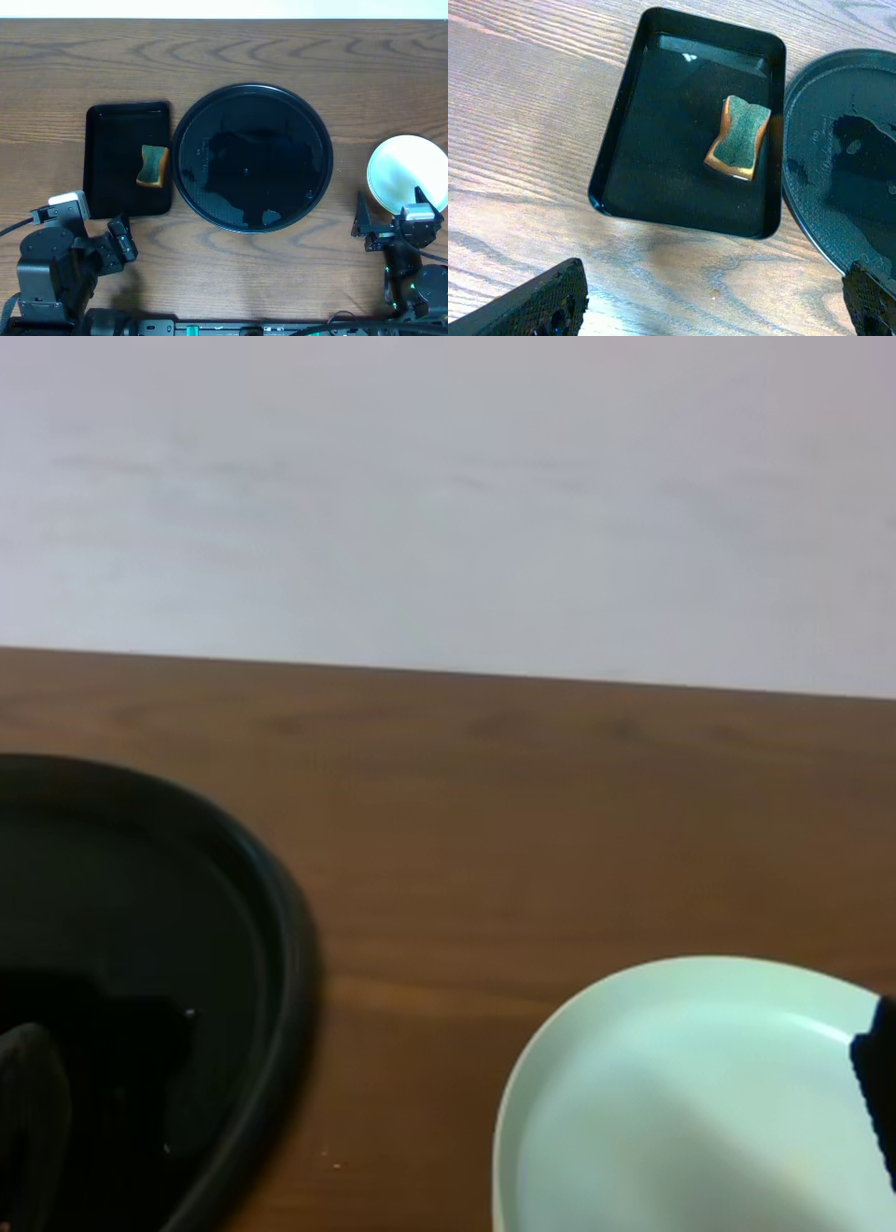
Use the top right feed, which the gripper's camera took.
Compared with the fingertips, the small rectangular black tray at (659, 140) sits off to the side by 65 mm to the left.
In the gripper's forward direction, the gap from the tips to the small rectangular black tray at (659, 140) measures 256 mm.
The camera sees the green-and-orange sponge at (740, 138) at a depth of 332 mm.
